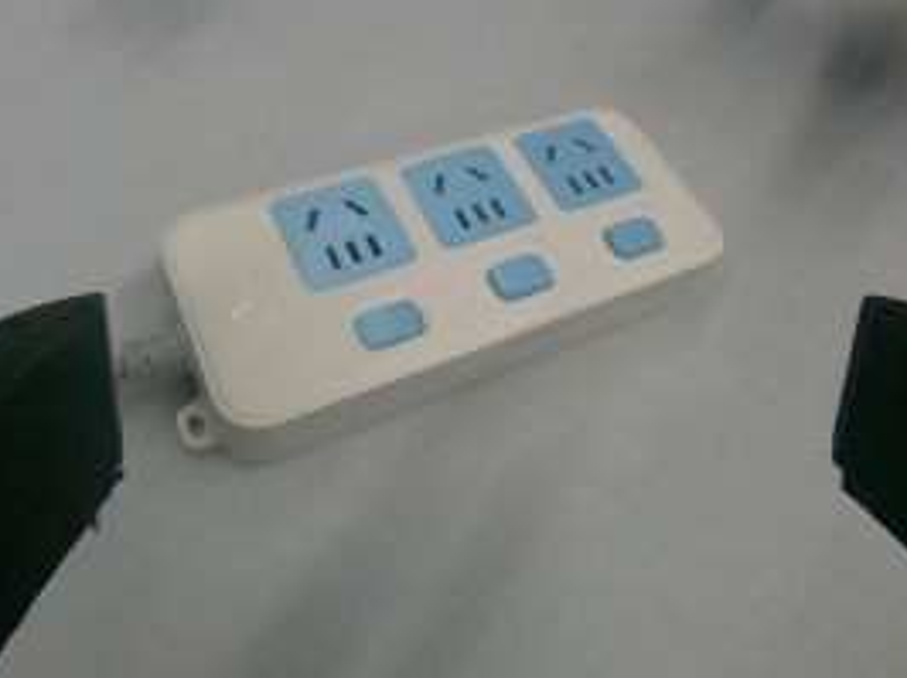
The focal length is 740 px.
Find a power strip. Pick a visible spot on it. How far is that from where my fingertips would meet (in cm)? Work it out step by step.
Where the fingertips would meet: pixel (472, 318), depth ≈ 11.4 cm
Power strip: pixel (380, 281), depth ≈ 20.9 cm
Forward = object depth - fingertip depth = 20.9 - 11.4 = 9.5 cm
Right of the fingertips ≈ -1.8 cm
Down from the fingertips ≈ -0.4 cm
Straight-line distance = √(forward² + right² + down²) = √(9.5² + (-1.8)² + (-0.4)²) = 9.7 cm
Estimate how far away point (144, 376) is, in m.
0.197
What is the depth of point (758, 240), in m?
0.277
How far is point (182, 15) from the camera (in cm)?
30.6
